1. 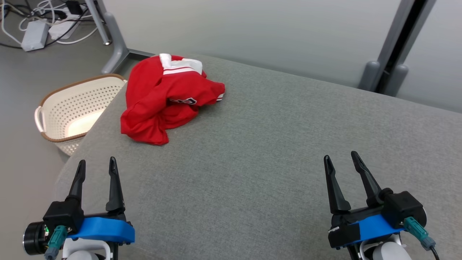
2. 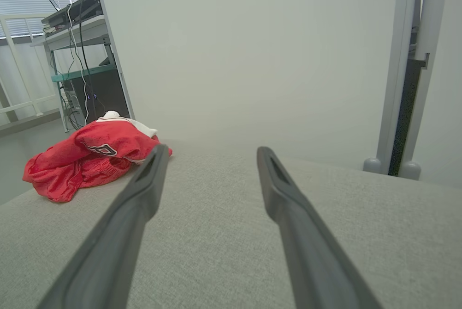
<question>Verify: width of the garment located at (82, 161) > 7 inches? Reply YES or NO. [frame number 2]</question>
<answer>NO</answer>
